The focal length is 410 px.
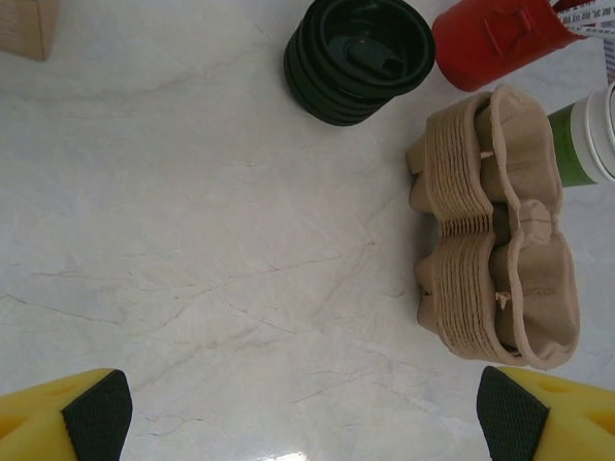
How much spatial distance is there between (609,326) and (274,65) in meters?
0.550

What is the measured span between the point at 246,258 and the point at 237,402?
0.100 meters

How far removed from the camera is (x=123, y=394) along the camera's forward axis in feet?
0.295

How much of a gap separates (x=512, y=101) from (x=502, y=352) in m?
0.190

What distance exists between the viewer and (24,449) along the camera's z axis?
5.9cm

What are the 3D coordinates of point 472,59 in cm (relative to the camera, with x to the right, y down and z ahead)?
(16.4, -17.1, 40.6)

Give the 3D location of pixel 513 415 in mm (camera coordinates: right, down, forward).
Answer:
(41, 37, 80)

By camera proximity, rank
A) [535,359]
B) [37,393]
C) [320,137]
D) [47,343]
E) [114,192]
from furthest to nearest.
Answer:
[320,137], [535,359], [114,192], [47,343], [37,393]

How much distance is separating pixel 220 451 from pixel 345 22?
32.2cm

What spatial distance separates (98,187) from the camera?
0.250 m

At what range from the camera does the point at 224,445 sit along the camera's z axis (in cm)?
26.7

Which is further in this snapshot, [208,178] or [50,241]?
[208,178]

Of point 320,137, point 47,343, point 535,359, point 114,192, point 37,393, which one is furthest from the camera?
point 320,137

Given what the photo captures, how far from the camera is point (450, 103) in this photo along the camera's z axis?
0.436m

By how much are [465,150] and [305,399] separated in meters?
0.222

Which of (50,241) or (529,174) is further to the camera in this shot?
(529,174)

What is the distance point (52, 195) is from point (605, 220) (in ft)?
2.189

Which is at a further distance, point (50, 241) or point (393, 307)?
point (393, 307)

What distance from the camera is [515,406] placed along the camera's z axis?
79mm

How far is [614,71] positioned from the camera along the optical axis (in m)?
0.660

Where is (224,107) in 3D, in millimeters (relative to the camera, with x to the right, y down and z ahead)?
(-62, -91, 301)

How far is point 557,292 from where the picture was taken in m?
0.327

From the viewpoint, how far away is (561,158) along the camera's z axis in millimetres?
380
